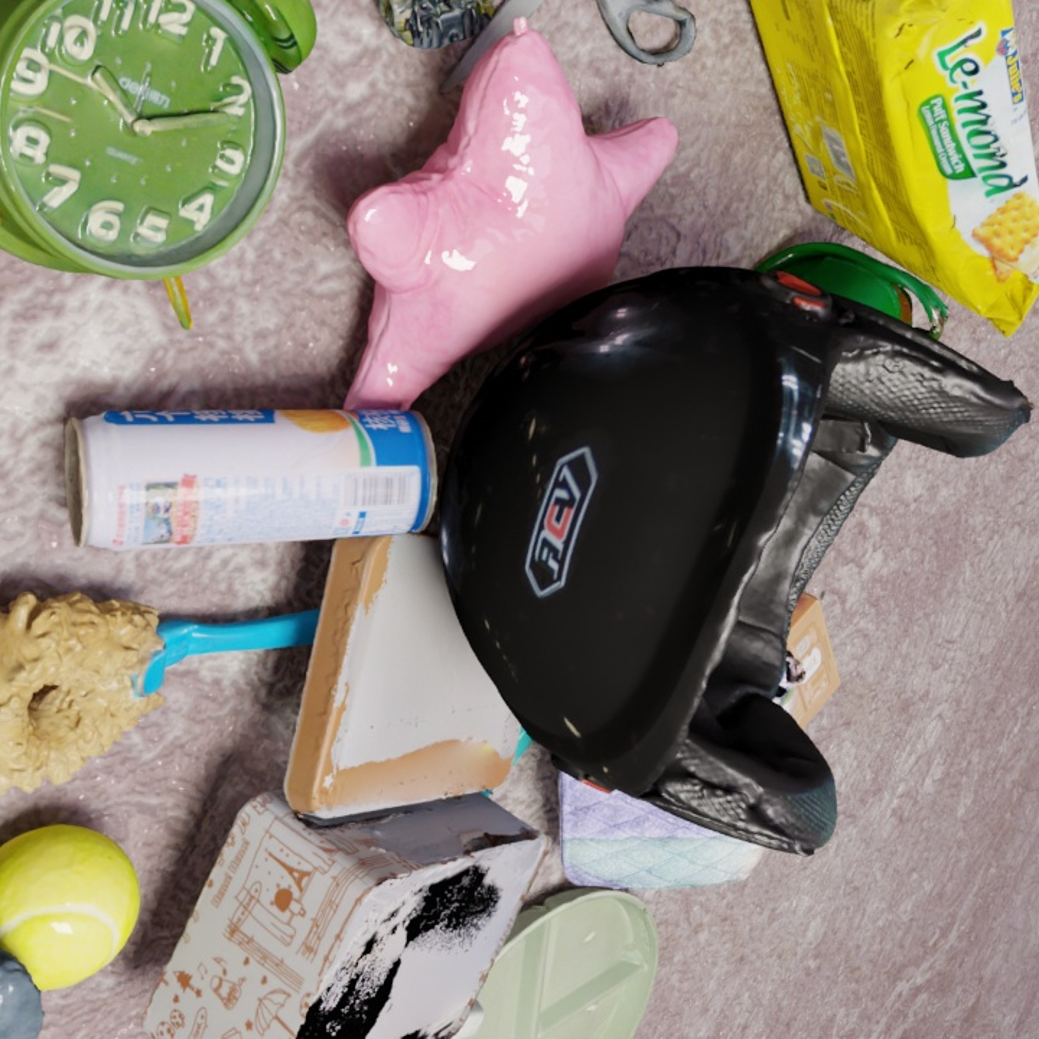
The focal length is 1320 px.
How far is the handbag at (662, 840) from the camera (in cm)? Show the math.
Opposite edges: (559, 803), (810, 671)
Real span: about 16.6 cm
Span in the image = sqrt((810 - 559)^2 + (803 - 671)^2) = 284 px
Depth = focal length * real span / span in the image = 1320 * 16.6 / 284 = 77.2 cm
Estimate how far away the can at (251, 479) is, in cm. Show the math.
Opposite edges: (69, 479), (434, 479)
Real span: about 14.5 cm
Span in the image = 434 - 69 = 365 px
Depth = focal length * real span / span in the image = 1320 * 14.5 / 365 = 52.4 cm
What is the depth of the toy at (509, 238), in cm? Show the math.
Opposite edges: (582, 126), (343, 404)
Real span: about 16.1 cm
Span in the image = sqrt((582 - 343)^2 + (404 - 126)^2) = 367 px
Depth = focal length * real span / span in the image = 1320 * 16.1 / 367 = 57.9 cm
